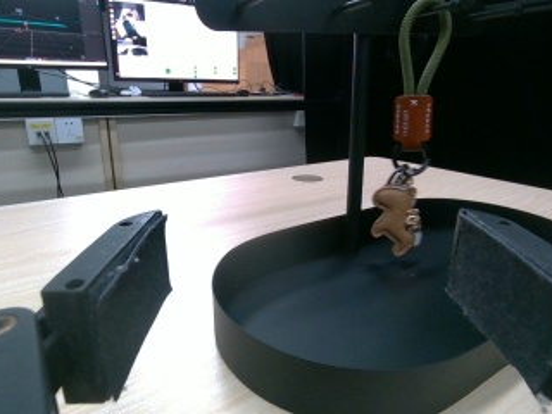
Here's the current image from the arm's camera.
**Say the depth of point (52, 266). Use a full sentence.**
The distance from the camera to point (52, 266) is 29.7 cm.

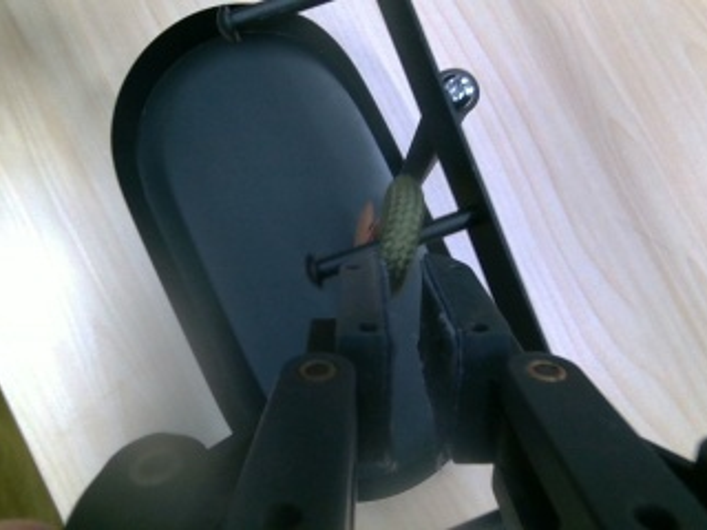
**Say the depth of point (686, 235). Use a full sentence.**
The distance from the camera to point (686, 235) is 29.8 cm.

